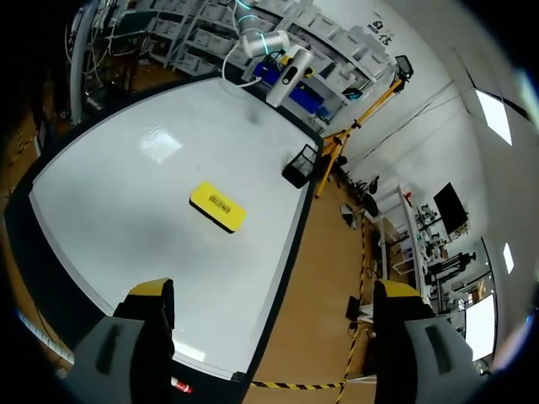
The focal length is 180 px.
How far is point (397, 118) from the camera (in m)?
1.880
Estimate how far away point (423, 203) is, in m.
2.577
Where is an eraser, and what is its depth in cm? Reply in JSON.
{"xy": [217, 208], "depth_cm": 31.5}
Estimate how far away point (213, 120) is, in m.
0.473
